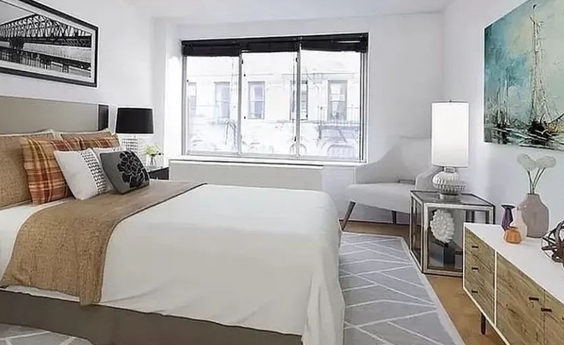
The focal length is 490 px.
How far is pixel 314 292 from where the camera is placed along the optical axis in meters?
2.18

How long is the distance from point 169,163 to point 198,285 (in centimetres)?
388

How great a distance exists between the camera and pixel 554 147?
2874 mm

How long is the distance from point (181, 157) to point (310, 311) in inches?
174

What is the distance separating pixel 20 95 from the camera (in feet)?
11.2

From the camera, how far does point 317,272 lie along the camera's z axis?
86.9 inches

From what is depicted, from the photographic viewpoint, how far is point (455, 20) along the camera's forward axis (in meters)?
5.10

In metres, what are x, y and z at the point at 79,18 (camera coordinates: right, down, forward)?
(-1.80, -1.36, 4.04)

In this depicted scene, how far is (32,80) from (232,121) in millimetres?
3075

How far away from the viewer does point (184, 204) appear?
2.99m

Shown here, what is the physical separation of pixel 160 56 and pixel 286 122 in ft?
5.87

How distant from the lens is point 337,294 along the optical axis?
2.32 m

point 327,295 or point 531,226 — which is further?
point 531,226

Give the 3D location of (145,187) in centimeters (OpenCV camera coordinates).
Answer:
(-101, 12, 352)

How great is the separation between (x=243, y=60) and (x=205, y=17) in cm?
78

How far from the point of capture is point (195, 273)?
230 cm

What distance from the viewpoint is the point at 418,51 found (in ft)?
18.8

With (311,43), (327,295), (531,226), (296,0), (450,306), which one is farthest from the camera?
(311,43)

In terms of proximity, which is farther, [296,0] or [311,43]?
[311,43]

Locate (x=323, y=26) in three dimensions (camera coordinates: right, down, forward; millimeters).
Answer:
(502, -1788, 5957)

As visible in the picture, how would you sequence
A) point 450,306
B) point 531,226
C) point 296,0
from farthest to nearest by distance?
point 296,0 → point 450,306 → point 531,226

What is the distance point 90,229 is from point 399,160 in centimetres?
395

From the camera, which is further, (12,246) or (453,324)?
(453,324)
